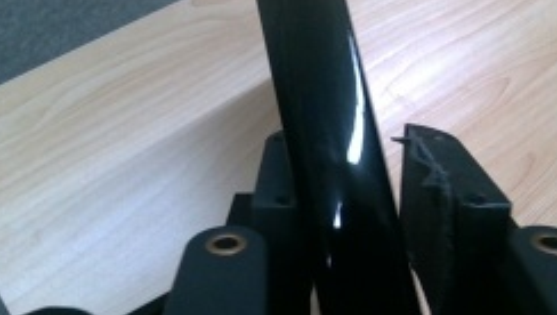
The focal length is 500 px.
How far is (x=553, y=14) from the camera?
1.388 ft

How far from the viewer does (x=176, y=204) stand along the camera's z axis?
34.3 cm

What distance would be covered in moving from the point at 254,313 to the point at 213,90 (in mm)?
316

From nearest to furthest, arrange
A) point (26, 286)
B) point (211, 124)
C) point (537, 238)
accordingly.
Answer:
point (537, 238), point (26, 286), point (211, 124)

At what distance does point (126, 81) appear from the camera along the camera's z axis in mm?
359

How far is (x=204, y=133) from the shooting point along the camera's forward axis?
35.8 cm

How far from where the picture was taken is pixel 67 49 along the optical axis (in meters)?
1.034

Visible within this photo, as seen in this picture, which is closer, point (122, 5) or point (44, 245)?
point (44, 245)

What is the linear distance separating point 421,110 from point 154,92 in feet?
0.664

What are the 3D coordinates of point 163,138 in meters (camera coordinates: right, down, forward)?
(-0.080, -0.014, 0.353)

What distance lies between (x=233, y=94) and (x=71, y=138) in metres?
0.115

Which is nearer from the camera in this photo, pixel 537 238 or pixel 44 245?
pixel 537 238

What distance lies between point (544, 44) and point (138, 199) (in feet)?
1.166

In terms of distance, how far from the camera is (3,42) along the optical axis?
1.019 m

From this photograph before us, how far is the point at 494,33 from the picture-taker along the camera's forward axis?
16.15 inches

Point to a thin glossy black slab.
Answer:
[327,115]

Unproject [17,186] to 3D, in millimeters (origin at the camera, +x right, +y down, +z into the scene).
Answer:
(-170, 19, 332)

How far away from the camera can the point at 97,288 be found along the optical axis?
0.323 metres
